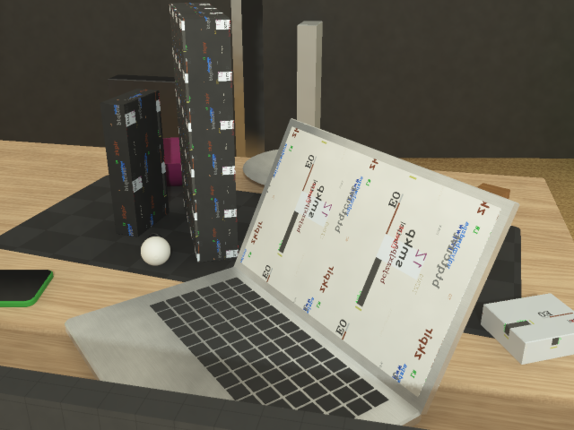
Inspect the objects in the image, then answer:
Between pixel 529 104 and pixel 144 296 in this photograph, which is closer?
pixel 144 296

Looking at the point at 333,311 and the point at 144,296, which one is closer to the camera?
the point at 333,311

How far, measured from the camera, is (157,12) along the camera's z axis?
3.289 m

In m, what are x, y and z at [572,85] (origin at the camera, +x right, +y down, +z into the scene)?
(1.587, -0.720, 3.434)

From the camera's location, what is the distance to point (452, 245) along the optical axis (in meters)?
0.537

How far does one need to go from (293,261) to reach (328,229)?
0.060 m

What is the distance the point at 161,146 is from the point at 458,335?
539 millimetres

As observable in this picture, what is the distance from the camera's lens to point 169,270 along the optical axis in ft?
2.562

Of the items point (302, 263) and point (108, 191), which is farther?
point (108, 191)

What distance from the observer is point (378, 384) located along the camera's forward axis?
0.562m

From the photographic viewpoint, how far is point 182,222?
916mm

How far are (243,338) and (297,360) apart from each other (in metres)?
0.066

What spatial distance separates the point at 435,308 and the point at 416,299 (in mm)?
22

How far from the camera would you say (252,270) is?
73.8 centimetres

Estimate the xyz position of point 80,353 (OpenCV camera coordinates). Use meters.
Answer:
(-0.207, 0.139, 0.619)

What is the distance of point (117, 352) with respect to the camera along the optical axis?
0.606 metres

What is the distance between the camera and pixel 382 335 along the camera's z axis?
0.575 metres
